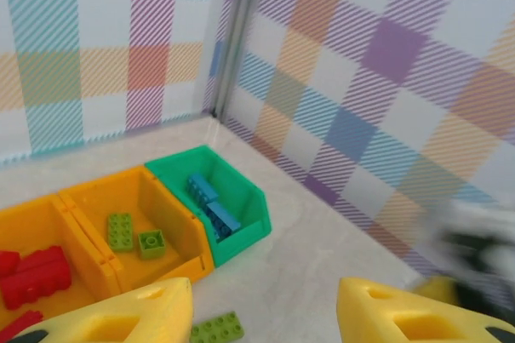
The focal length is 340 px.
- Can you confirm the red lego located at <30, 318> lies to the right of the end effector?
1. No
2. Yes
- 1
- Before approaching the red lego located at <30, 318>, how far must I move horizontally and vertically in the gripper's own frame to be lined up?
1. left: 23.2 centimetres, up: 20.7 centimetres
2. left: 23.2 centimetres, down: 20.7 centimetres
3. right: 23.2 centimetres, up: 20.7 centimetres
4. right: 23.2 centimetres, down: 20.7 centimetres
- 2
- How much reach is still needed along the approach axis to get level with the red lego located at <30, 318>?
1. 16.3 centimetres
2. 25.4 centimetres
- 1
